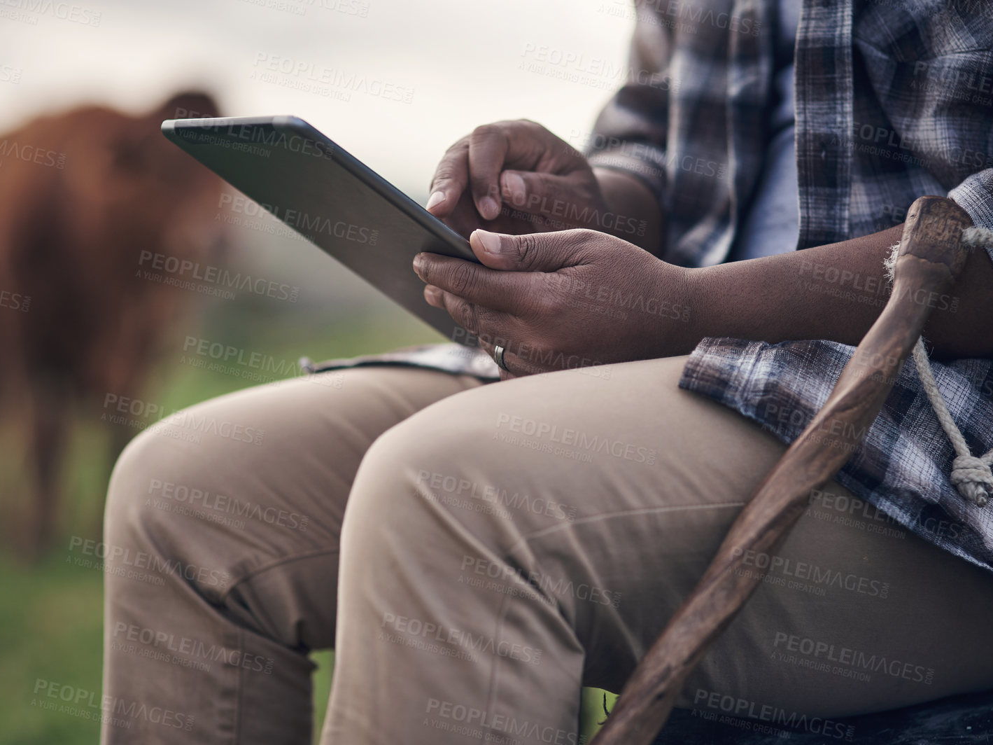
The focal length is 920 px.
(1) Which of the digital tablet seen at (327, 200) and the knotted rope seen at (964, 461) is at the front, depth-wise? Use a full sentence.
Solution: For the digital tablet seen at (327, 200) versus the knotted rope seen at (964, 461), closer to the camera is the knotted rope.
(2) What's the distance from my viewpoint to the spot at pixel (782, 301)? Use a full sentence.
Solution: In camera coordinates, the spot at pixel (782, 301) has a depth of 55.8 cm.
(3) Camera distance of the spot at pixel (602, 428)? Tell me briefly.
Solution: The depth of the spot at pixel (602, 428) is 49.3 cm.
